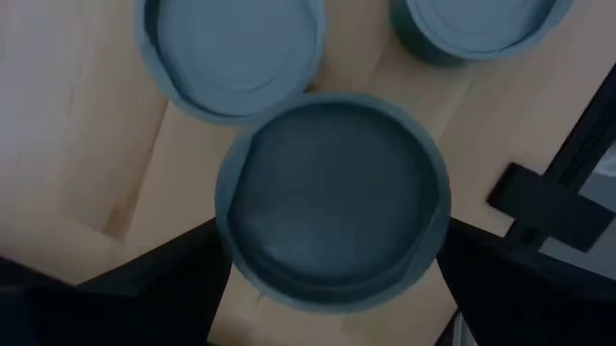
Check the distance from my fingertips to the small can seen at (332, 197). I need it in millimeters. 20 mm
